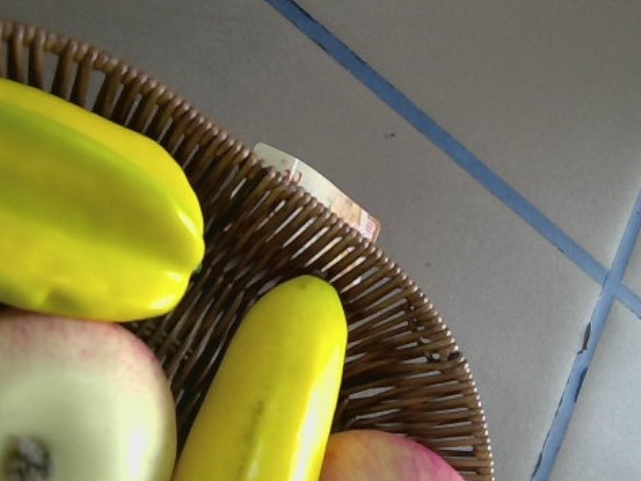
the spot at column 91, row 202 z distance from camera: 16.8 cm
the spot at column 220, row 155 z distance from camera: 21.6 cm
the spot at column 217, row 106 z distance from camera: 26.5 cm
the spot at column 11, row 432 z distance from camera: 14.5 cm
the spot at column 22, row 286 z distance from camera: 16.1 cm
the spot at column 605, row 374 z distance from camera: 34.8 cm
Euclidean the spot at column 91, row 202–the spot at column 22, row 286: 2.8 cm
